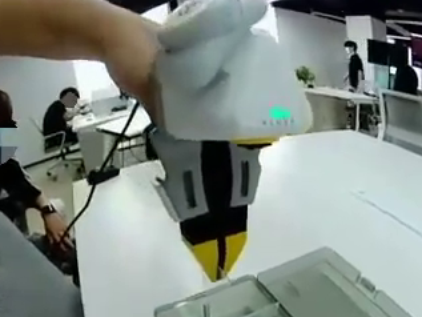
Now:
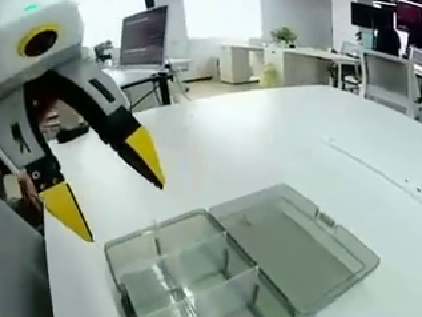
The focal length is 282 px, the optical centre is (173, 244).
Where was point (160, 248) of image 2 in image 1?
[208, 314]
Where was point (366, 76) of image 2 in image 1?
[385, 116]
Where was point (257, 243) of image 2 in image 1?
[304, 309]
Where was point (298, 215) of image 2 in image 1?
[341, 279]
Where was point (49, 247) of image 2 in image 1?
[87, 300]
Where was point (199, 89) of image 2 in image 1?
hidden
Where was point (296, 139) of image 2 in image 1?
[329, 192]
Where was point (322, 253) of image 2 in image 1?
out of view
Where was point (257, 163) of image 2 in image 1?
[294, 219]
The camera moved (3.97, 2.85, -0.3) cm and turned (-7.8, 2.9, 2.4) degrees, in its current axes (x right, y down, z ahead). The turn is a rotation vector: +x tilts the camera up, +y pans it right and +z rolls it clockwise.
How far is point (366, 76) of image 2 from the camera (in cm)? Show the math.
Match in image 1: (385, 116)
Lens distortion: too large to triangulate
Depth ≈ 148.7 cm
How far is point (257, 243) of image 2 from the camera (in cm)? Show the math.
Match in image 1: (304, 309)
Lens distortion: too large to triangulate
Depth ≈ 29.6 cm
